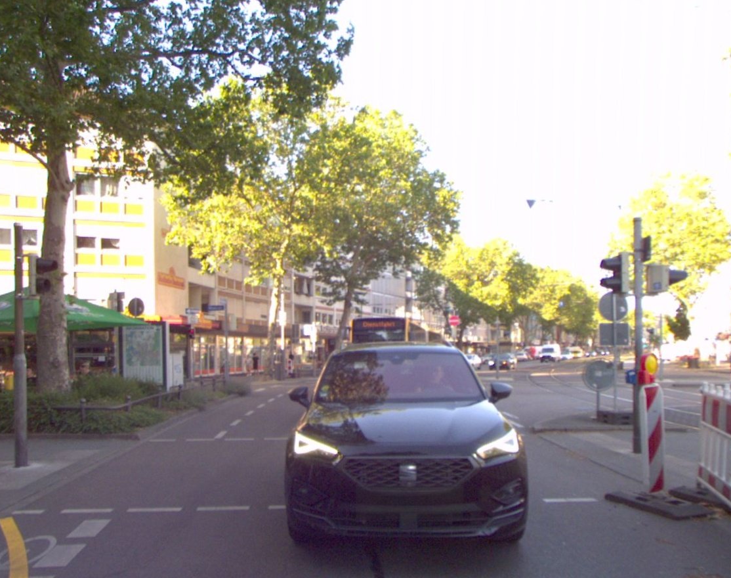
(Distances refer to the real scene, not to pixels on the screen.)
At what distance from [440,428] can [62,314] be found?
10365mm

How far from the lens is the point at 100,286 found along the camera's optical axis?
31.3 metres

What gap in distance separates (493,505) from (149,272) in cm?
3138

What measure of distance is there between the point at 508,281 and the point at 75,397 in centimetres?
7154

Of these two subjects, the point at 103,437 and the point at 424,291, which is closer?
the point at 103,437

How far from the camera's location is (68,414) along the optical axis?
34.0ft

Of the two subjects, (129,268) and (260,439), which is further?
(129,268)

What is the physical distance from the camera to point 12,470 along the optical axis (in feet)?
26.6

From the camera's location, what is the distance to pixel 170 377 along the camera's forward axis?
16.7m

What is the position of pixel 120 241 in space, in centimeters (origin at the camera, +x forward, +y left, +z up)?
(3238, 1362, 256)

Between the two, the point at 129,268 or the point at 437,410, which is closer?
the point at 437,410

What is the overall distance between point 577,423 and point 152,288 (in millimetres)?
25668

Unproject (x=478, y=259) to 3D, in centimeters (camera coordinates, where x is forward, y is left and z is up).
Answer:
(7643, -1344, 332)

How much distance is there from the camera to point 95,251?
3142 centimetres

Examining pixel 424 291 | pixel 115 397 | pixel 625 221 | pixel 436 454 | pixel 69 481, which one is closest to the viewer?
pixel 436 454

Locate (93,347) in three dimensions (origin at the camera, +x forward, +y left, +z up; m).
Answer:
(30.72, 14.66, -3.12)

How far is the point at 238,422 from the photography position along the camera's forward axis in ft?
44.3

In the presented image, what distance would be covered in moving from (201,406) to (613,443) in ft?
32.8

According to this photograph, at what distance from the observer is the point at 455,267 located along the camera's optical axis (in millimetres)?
76455

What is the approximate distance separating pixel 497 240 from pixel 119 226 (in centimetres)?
5289

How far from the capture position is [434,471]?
153 inches

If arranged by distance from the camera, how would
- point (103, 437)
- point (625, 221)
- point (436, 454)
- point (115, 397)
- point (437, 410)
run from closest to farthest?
point (436, 454) → point (437, 410) → point (103, 437) → point (115, 397) → point (625, 221)

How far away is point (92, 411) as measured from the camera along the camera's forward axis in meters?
11.1
